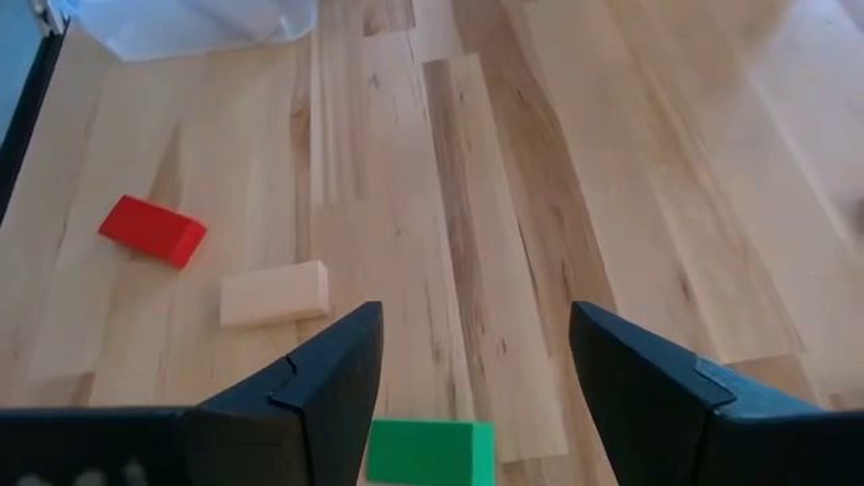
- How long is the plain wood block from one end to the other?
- Along its longest axis, the plain wood block measures 64mm.
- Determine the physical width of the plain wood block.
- The width across the plain wood block works out to 33mm.
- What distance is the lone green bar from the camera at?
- In camera coordinates, the lone green bar has a depth of 213mm.
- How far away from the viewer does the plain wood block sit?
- The plain wood block appears at a camera distance of 255mm.
